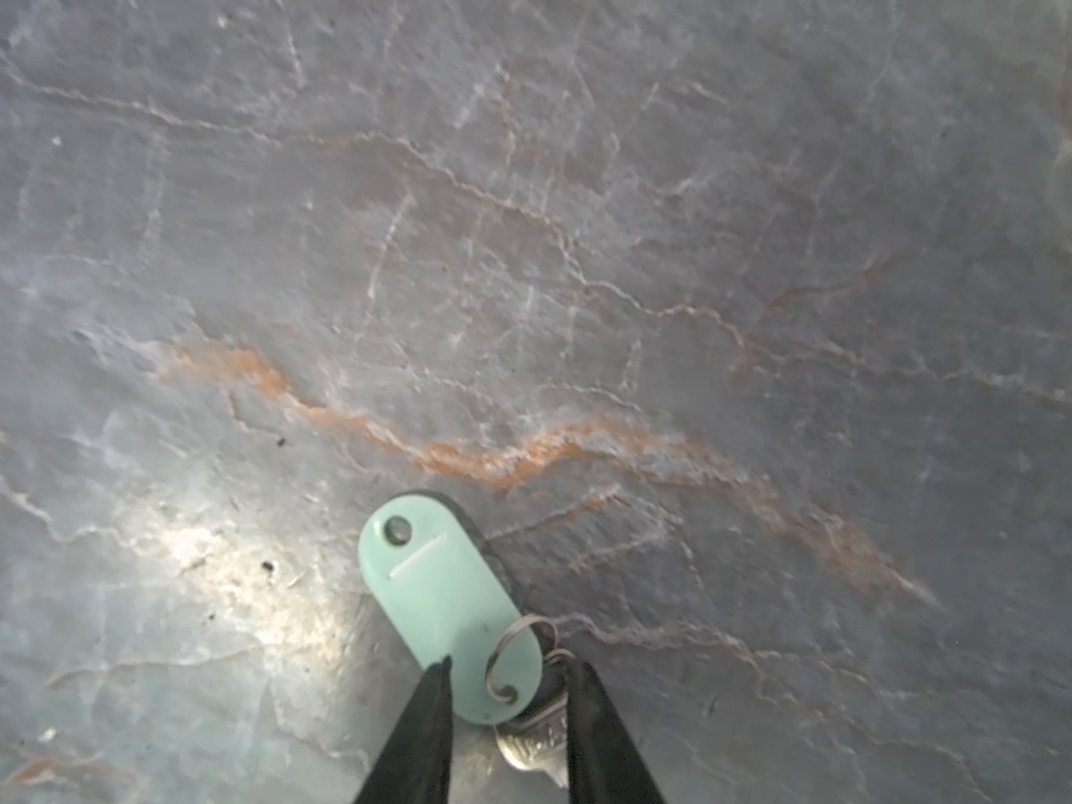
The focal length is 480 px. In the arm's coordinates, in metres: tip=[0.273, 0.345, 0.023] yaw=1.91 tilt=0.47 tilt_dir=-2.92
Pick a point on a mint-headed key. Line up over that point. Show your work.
Mint-headed key: pixel (446, 611)
Where the gripper would land: (501, 668)
Gap right in the picture ≈ -0.012 m
Gap up in the picture ≈ 0.012 m
Picture right, in the arm's axes = (cos(yaw), sin(yaw)) = (cos(1.91), sin(1.91)) = (-0.333, 0.943)
Picture up, in the arm's axes = (-sin(yaw), cos(yaw)) = (-0.943, -0.333)
Move = gap right * picture right + gap up * picture up = -0.012 * (-0.333, 0.943) + 0.012 * (-0.943, -0.333) = (-0.007, -0.015) m
New position = tip + move = (0.273, 0.345) + (-0.007, -0.015) = (0.266, 0.330) m
Distance to move = sqrt((-0.007)^2 + (-0.015)^2) = 0.017 m
Lined up before the move (within 0.02 m)? 0.017 < 0.02, so yes
